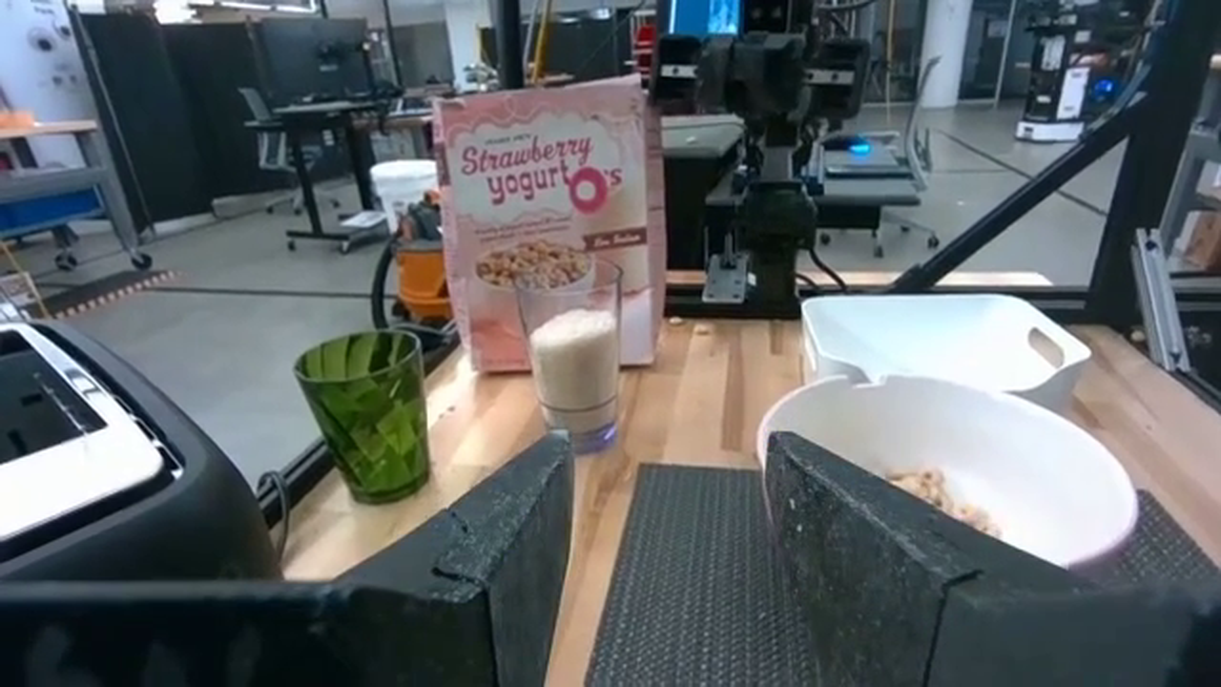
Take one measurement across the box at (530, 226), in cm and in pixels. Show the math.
Real size ≈ 21.1 cm
Opposite edges: (443, 233), (662, 217)
Size in the image = √((662 − 443)² + (233 − 217)²) = 220 px
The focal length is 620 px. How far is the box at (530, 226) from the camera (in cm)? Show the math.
Depth = focal length × real size ÷ size in the image = 620 × 21.1 ÷ 220 = 59.5 cm
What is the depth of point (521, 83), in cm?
119.7
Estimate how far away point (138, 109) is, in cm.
471.7
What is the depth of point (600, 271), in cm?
60.5
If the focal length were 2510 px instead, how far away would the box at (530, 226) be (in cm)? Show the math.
Depth = focal length × real size ÷ size in the image = 2510 × 21.1 ÷ 220 = 240.7 cm
